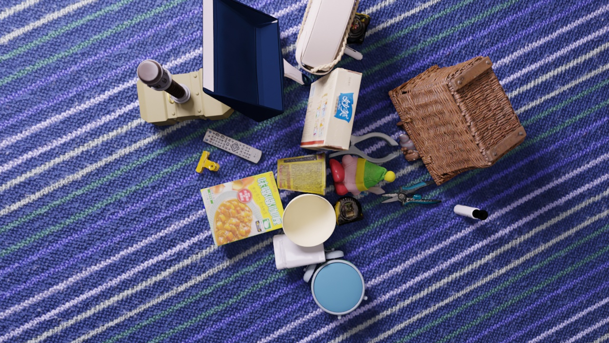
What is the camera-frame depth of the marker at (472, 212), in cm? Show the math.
Edge pixels: (453, 209), (488, 216)
Physical size across the view: about 8.1 cm
Apparent size = sqrt((488 - 453)^2 + (216 - 209)^2) = 36 px
Focal length: about 440 px
Distance = focal length * physical size / apparent size = 440 * 8.1 / 36 = 99.0 cm
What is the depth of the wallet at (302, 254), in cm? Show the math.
Edge pixels: (274, 252), (325, 252)
Physical size across the view: about 11.6 cm
Apparent size = 325 - 274 = 51 px
Distance = focal length * physical size / apparent size = 440 * 11.6 / 51 = 100.1 cm
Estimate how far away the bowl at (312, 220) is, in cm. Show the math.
Edge pixels: (282, 220), (336, 220)
Physical size across the view: about 12.2 cm
Apparent size = 336 - 282 = 54 px
Distance = focal length * physical size / apparent size = 440 * 12.2 / 54 = 99.4 cm
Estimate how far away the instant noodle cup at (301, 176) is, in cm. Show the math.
Edge pixels: (276, 174), (326, 174)
Physical size across the view: about 11.2 cm
Apparent size = 326 - 276 = 50 px
Distance = focal length * physical size / apparent size = 440 * 11.2 / 50 = 98.6 cm
